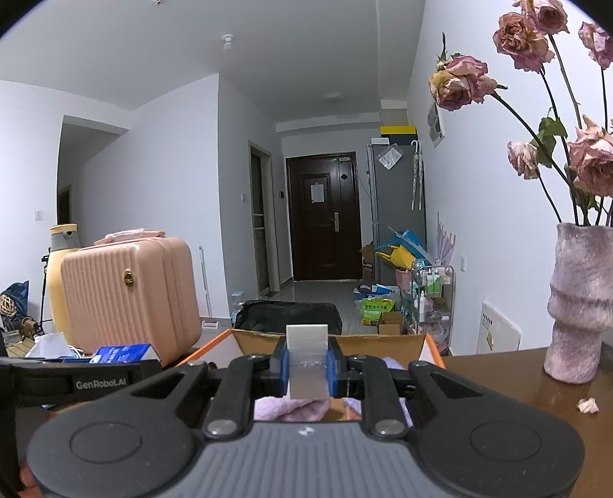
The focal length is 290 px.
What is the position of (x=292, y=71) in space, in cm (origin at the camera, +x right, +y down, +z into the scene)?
(-16.8, -224.4, 252.0)

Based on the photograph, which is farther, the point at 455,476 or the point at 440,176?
the point at 440,176

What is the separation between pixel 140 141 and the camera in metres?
2.663

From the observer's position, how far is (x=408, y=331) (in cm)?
208.2

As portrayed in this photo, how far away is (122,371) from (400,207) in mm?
2876

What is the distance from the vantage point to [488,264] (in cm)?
116.0

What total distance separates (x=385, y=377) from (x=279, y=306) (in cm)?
120.5

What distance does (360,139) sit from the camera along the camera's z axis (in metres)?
4.206

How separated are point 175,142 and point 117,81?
3.430 ft

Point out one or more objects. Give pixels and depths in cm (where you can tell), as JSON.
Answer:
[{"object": "purple vase", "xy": [579, 303]}, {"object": "brown table", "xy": [498, 368], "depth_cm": 37.7}, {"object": "small white tissue pack", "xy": [307, 360], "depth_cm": 12.1}]

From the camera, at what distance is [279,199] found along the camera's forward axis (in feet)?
14.142

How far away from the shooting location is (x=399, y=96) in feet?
9.393

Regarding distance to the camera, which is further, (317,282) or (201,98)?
(317,282)

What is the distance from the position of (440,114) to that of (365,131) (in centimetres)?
280.4

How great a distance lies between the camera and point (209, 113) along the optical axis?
243.9cm

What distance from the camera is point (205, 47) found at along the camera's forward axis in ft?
5.999

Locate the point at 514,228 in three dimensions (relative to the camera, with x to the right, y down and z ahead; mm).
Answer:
(787, -185, 866)

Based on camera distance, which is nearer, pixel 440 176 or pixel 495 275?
pixel 495 275
